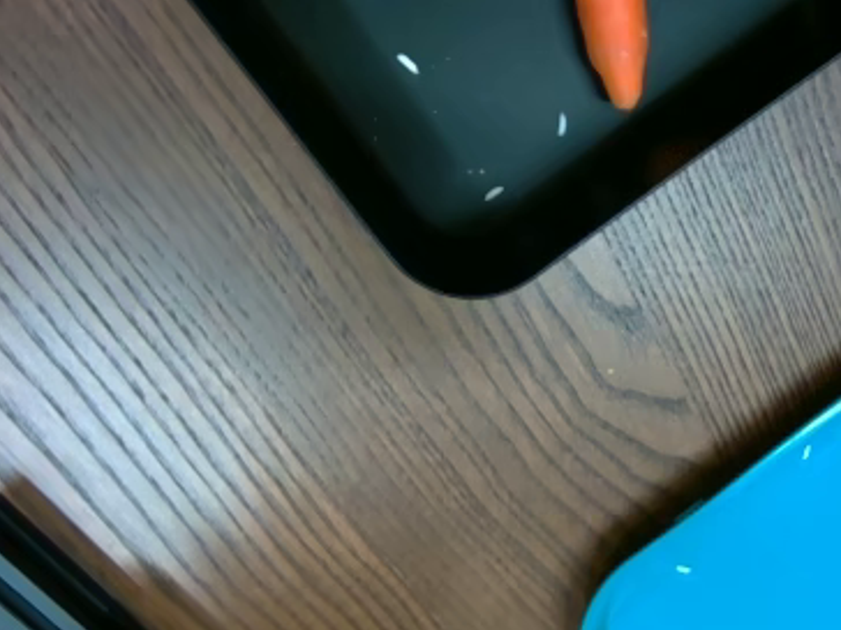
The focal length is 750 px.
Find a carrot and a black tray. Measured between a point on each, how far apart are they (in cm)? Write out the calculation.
Carrot: pixel (606, 45), depth ≈ 19.3 cm
Black tray: pixel (433, 137), depth ≈ 20.9 cm
Gap across the image ≈ 5.0 cm
Depth gap = 20.9 − 19.3 = 1.6 cm
Straight-line distance = √(gap across the image² + depth gap²) = √(5.0² + 1.6²) = 5.2 cm
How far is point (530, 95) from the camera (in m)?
0.209
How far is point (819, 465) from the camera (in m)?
0.271
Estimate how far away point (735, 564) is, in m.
0.283
